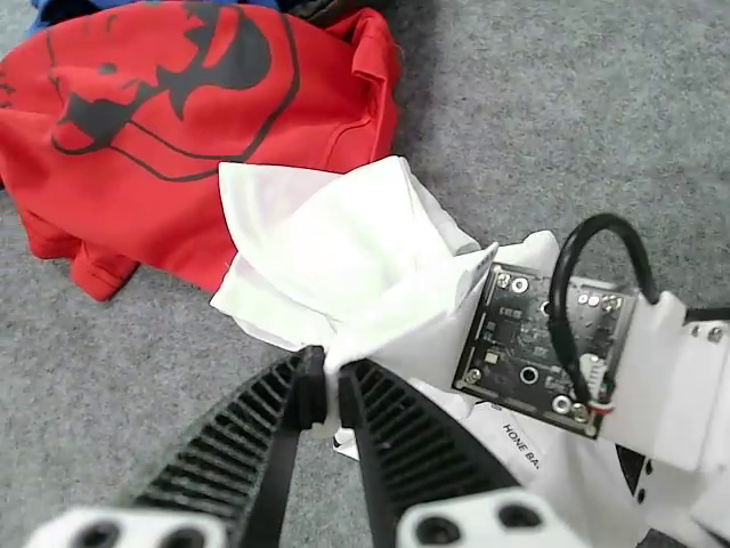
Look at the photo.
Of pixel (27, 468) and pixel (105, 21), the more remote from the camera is pixel (27, 468).
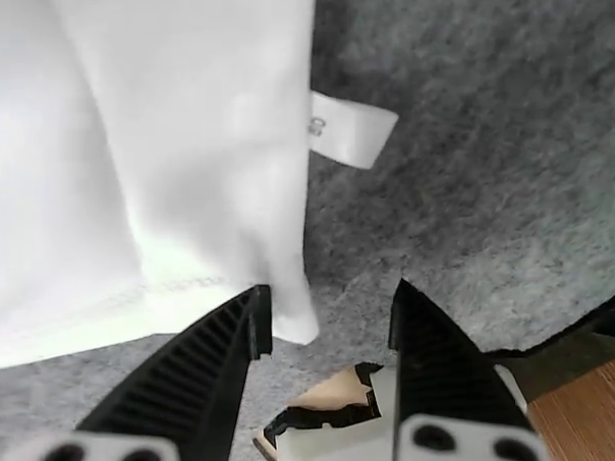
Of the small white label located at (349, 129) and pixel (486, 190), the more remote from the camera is pixel (486, 190).
